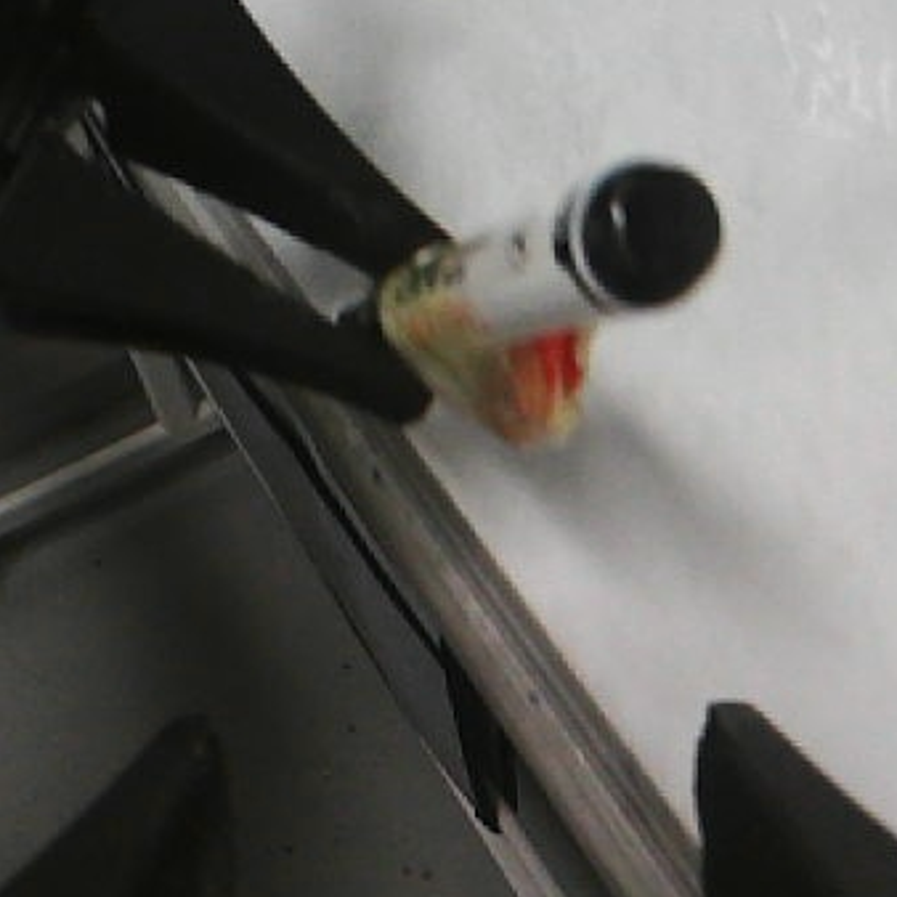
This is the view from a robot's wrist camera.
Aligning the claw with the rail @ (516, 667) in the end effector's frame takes 10 millimetres to the right and 64 millimetres down.
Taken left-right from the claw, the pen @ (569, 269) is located 11 millimetres to the right.
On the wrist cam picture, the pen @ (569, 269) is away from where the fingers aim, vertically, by 38 millimetres up.
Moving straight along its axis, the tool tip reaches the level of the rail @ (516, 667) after 135 millimetres.
